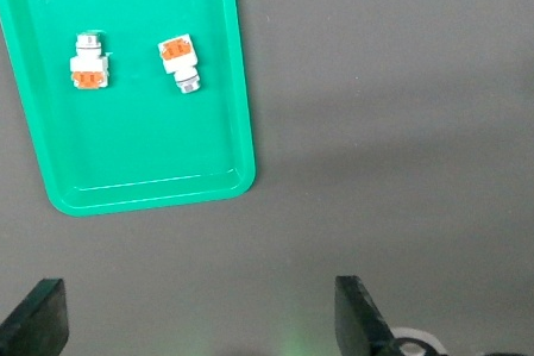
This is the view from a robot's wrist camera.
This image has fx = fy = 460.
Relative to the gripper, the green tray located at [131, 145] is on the left.
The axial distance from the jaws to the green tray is 43.0cm.
